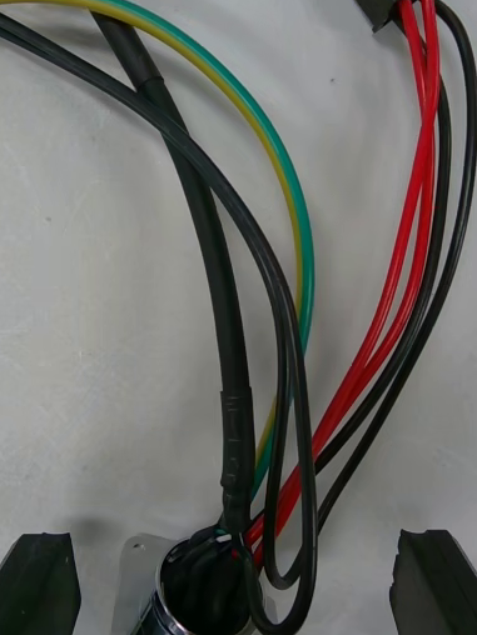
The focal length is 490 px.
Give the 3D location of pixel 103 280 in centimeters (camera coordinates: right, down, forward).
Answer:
(-2.9, -0.8, 10.7)

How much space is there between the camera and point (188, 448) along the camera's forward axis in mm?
113

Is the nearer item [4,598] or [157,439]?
[4,598]

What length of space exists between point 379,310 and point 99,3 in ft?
0.266

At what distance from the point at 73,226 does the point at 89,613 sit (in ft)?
0.293

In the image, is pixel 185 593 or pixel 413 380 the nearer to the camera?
pixel 185 593

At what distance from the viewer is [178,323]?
0.111 m

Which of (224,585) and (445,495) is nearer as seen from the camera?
(224,585)

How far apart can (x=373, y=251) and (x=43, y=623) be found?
0.103 meters

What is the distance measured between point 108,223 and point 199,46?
0.129ft

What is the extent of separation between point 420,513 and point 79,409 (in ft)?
0.284

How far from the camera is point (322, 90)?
4.23 inches

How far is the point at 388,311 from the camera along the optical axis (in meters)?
0.104

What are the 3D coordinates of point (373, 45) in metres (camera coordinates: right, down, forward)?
(0.030, -0.060, 0.107)

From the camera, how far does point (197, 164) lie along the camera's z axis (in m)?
0.092

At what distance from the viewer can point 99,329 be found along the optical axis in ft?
0.355

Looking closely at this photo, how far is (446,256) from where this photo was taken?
0.364 ft

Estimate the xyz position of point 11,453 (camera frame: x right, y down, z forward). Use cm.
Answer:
(-5.0, 3.0, 10.9)

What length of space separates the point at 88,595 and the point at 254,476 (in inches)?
2.07

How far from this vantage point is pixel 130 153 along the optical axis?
0.345ft

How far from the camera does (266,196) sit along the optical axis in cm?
11.0
